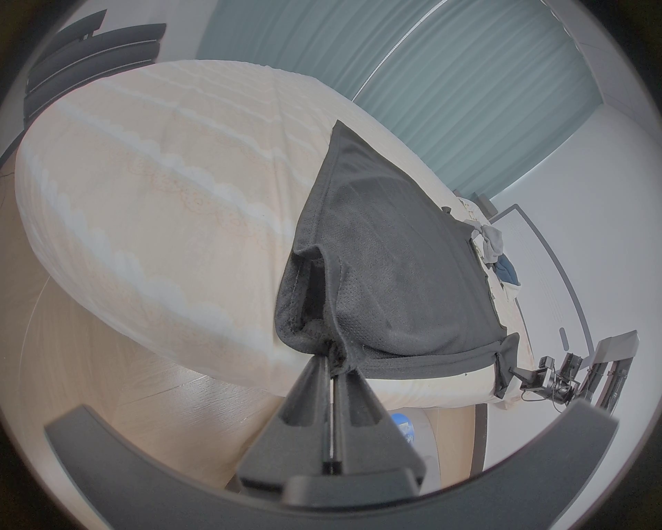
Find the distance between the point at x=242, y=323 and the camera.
0.086 metres
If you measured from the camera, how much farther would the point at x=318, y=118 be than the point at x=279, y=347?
0.207 metres
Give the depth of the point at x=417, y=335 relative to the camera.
0.151 metres
